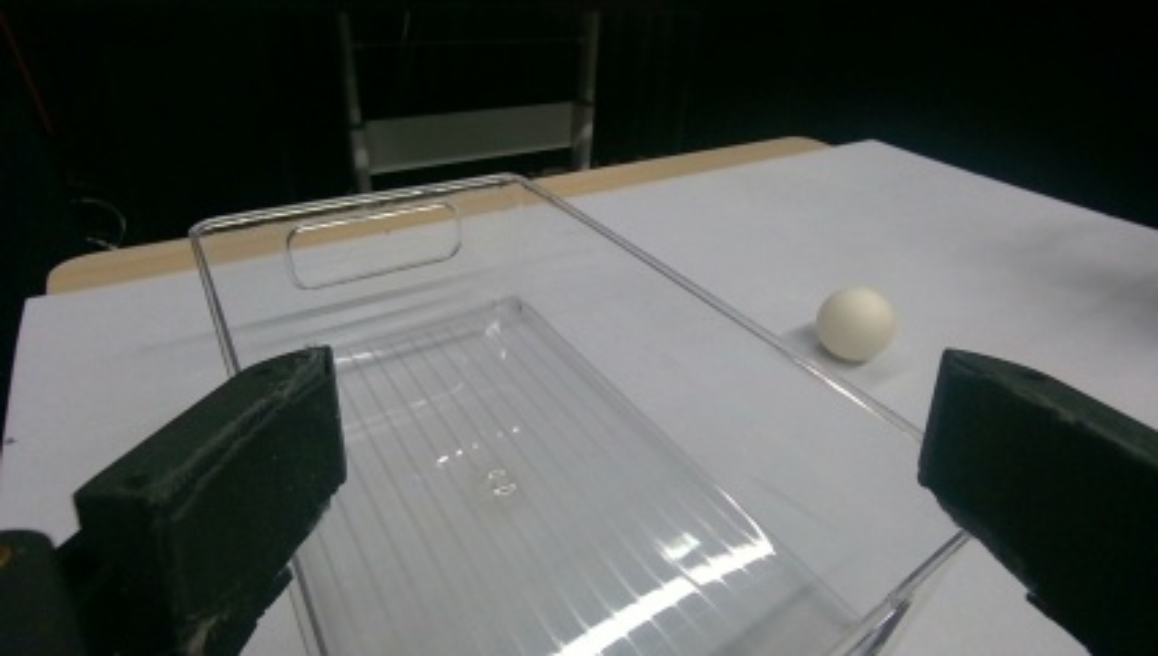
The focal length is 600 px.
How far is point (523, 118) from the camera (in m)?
1.955
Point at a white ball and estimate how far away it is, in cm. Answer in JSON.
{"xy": [853, 318], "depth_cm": 31.1}
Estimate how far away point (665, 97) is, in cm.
203.9
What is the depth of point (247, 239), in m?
0.263
